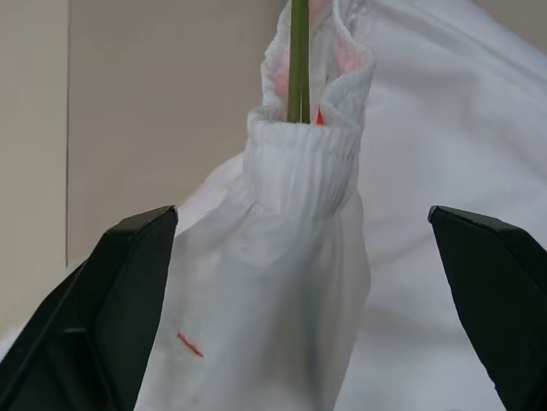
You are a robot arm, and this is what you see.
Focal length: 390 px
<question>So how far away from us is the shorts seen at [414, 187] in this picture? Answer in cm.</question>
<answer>21.8 cm</answer>
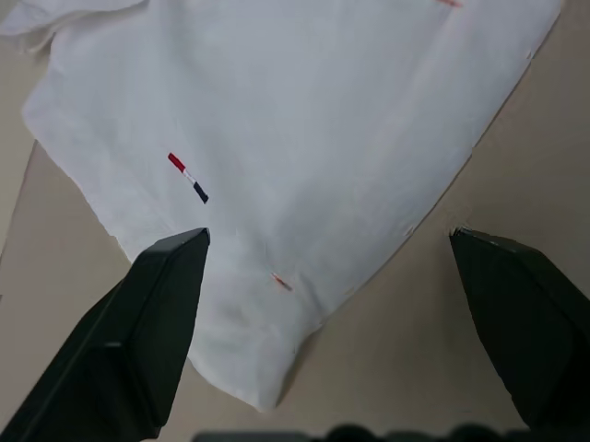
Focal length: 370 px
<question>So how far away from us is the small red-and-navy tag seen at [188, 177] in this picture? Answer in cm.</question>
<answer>15.5 cm</answer>
